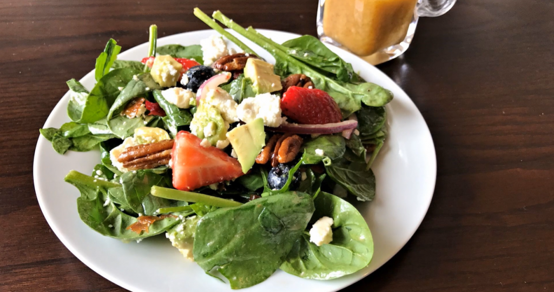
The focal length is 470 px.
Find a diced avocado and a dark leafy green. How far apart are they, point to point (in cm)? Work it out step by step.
Diced avocado: pixel (248, 141), depth ≈ 25.1 cm
Dark leafy green: pixel (109, 210), depth ≈ 25.6 cm
Gap across the image ≈ 8.4 cm
Depth gap = 25.6 - 25.1 = 0.5 cm
Distance = sqrt(gap across the image^2 + depth gap^2) = sqrt(8.4^2 + 0.5^2) = 8.4 cm
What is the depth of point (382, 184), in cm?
26.7
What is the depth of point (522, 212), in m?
0.283
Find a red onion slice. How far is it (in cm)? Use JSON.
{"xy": [316, 127], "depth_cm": 27.0}
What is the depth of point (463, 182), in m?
0.294
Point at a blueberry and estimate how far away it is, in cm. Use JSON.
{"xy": [281, 177], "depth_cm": 24.6}
